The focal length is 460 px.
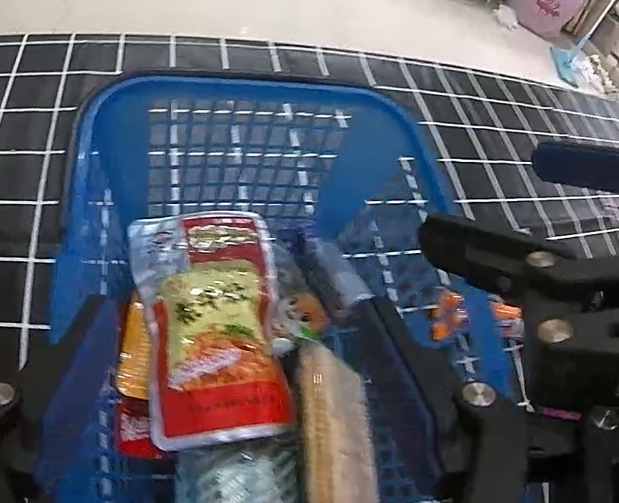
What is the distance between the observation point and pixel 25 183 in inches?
11.50

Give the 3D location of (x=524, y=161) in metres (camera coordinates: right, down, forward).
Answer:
(0.243, -0.090, 0.469)

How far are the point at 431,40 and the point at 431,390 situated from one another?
59.65 inches

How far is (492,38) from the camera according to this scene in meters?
1.519

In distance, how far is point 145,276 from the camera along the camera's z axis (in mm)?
250

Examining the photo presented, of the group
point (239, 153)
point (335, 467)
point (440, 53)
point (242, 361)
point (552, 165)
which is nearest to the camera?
point (552, 165)

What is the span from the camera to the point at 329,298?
0.278 metres

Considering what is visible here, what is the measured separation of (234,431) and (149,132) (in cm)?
15.9

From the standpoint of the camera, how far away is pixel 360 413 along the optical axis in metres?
0.248

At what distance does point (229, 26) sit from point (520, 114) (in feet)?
2.905

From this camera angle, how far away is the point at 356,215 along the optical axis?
11.39 inches

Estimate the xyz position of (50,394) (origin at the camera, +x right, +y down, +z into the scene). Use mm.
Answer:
(-44, 27, 69)

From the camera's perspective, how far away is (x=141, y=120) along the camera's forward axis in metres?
0.216

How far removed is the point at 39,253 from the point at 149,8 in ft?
3.501

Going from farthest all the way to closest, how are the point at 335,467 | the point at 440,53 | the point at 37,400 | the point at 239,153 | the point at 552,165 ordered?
the point at 440,53 → the point at 239,153 → the point at 335,467 → the point at 552,165 → the point at 37,400

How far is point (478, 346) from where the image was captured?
0.192 metres

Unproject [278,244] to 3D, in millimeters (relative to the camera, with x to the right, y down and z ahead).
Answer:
(-19, -4, 289)

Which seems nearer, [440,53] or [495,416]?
[495,416]

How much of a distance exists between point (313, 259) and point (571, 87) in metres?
1.729

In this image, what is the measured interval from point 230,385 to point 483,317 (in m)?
0.125

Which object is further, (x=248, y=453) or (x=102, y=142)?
(x=248, y=453)

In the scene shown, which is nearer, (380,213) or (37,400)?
(37,400)

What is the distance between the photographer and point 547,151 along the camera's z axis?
0.595ft
